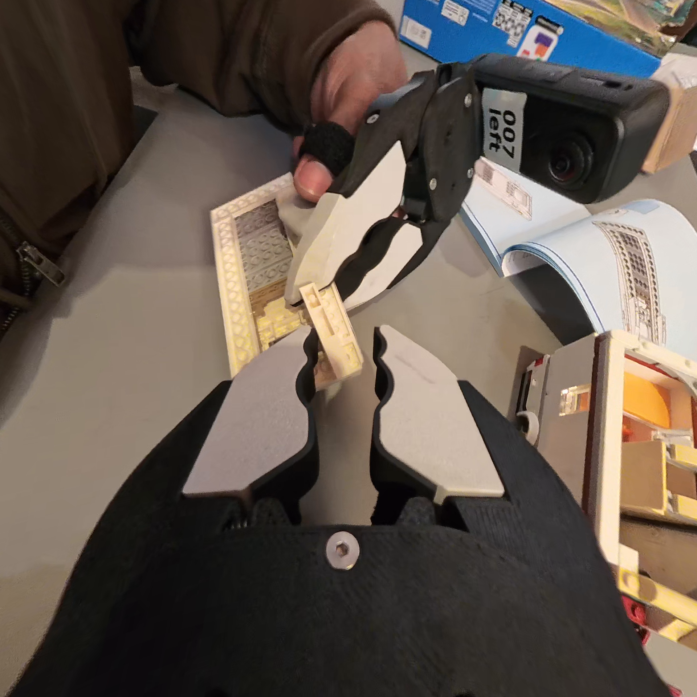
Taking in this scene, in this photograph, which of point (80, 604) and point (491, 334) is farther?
point (491, 334)

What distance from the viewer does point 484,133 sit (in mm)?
174

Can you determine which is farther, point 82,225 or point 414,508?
point 82,225

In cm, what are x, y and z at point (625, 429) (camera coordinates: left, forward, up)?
(-16.8, 17.7, -4.9)

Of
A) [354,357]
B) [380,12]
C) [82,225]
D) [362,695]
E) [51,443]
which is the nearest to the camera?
[362,695]

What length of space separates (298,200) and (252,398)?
12.7 cm

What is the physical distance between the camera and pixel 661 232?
0.728 feet

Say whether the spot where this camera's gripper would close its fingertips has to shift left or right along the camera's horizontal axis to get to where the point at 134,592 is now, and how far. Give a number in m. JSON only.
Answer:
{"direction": "left", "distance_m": 0.032}

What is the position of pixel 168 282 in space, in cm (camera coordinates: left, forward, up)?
(12.7, 20.7, 4.7)

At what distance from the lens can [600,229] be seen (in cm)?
22.0

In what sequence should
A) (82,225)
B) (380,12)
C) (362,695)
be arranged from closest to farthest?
(362,695) → (380,12) → (82,225)

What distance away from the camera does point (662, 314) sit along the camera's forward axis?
215 millimetres

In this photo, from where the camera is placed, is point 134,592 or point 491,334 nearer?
point 134,592

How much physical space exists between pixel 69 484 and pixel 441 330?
24.6cm

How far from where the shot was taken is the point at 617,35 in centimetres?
26.4

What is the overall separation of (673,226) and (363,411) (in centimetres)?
27.8

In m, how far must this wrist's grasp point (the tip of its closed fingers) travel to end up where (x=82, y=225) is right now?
0.223

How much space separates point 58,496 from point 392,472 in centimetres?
19.1

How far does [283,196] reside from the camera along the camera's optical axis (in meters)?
0.188

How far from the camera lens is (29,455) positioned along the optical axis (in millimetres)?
160

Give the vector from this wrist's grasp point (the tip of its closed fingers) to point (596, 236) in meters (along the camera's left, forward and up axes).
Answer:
(-0.185, 0.073, 0.075)

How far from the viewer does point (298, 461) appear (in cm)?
6.9

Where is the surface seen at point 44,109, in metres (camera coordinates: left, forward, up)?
(0.171, 0.164, 0.135)

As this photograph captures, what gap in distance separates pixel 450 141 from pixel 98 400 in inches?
9.85

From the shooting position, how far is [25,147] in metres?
0.162

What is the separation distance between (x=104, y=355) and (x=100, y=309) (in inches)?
1.32

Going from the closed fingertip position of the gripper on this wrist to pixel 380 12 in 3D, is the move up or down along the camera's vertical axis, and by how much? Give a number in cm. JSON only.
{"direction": "up", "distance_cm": 20.3}
